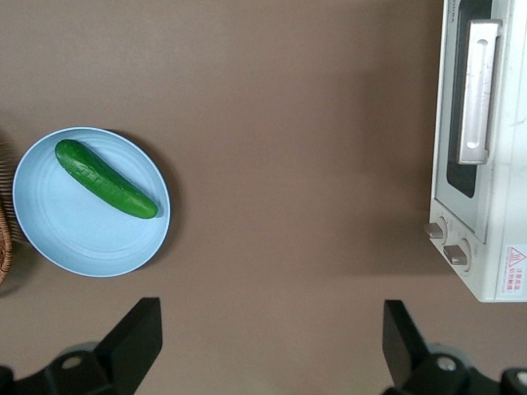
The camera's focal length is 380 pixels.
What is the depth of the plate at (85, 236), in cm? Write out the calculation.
Real size: about 22.2 cm
Edges: (14, 201), (169, 201)
Size in the image = 169 - 14 = 155 px
Distance = focal length * real size / size in the image = 380 * 22.2 / 155 = 54.4 cm
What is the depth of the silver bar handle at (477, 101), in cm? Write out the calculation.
Real size: about 13.3 cm
Edges: (472, 163), (485, 19)
Size in the image = sqrt((485 - 472)^2 + (163 - 19)^2) = 145 px
Distance = focal length * real size / size in the image = 380 * 13.3 / 145 = 34.9 cm
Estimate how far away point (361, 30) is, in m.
0.515
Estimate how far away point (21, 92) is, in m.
0.526
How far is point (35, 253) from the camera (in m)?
0.579
